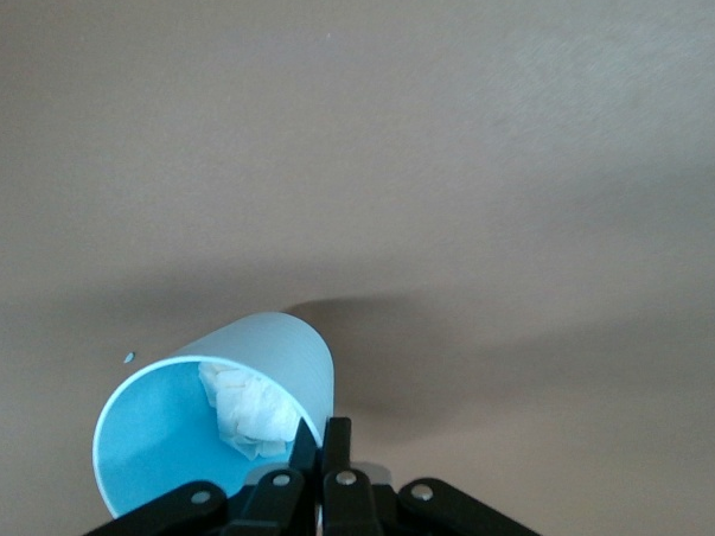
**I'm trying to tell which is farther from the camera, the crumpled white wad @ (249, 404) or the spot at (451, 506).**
the crumpled white wad @ (249, 404)

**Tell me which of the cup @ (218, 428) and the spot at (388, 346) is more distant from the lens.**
the spot at (388, 346)

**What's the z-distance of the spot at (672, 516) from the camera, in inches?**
~9.2 inches

